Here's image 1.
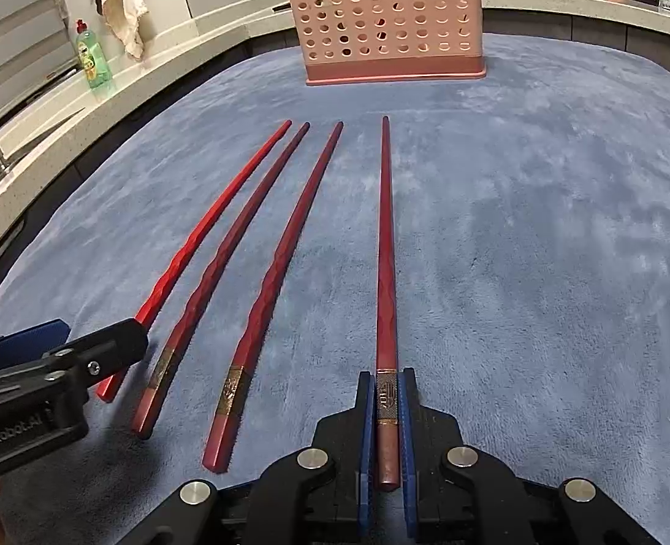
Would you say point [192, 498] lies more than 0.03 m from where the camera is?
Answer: yep
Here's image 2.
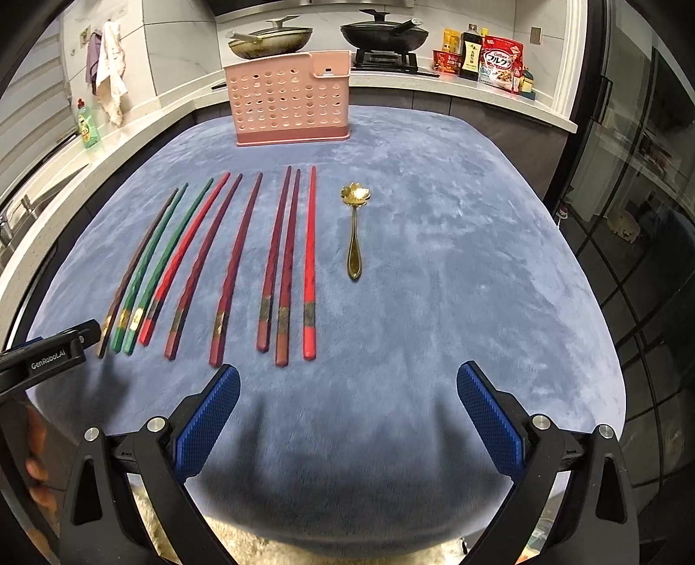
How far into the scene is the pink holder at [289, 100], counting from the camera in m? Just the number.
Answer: 0.308
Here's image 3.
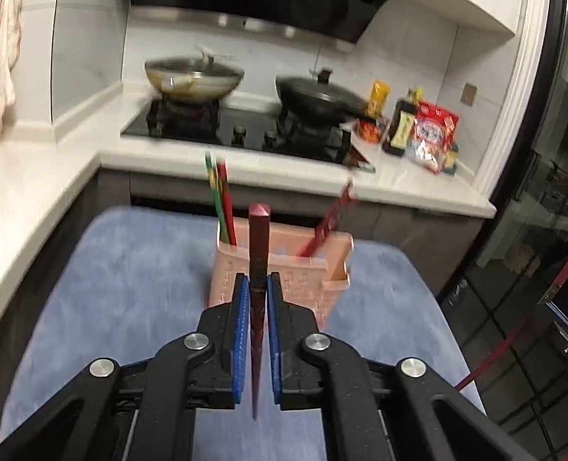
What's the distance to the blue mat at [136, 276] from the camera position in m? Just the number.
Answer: 0.449
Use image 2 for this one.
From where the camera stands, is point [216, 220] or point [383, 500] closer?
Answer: point [383, 500]
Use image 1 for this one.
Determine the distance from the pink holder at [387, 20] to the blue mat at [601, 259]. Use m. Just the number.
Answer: 0.283
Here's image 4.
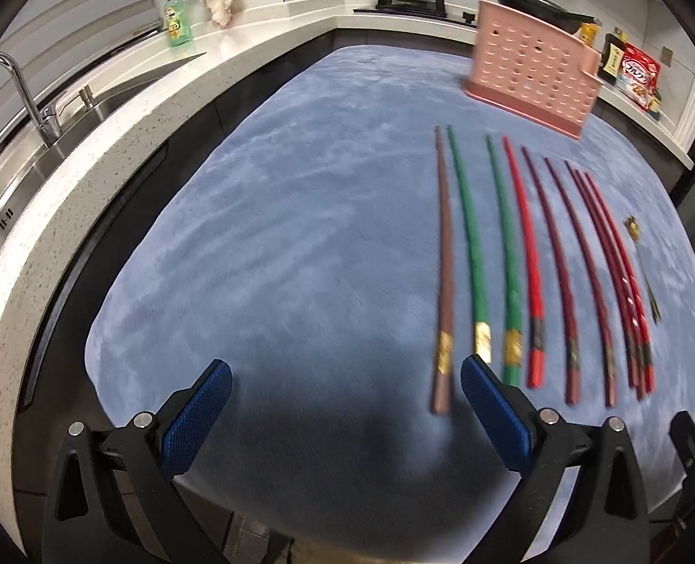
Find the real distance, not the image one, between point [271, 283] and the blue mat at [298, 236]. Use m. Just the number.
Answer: 0.035
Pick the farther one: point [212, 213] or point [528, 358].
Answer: point [212, 213]
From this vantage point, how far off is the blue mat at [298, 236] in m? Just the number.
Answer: 0.167
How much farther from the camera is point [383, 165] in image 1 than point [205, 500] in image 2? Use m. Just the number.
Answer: 0.114
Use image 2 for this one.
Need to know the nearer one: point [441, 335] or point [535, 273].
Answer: point [441, 335]
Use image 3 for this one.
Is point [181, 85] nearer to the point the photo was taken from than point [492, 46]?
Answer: yep
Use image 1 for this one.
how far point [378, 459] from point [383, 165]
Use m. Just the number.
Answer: 0.165
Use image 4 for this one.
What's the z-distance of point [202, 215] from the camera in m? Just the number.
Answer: 0.179
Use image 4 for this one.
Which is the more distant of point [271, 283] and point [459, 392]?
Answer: point [271, 283]
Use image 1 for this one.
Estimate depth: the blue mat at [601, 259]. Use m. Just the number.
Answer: 0.135
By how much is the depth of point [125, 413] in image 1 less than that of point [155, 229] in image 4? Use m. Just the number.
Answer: 0.039
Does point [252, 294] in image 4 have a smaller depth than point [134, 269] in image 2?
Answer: yep
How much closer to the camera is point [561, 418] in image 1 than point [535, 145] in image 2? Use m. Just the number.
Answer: 0.589
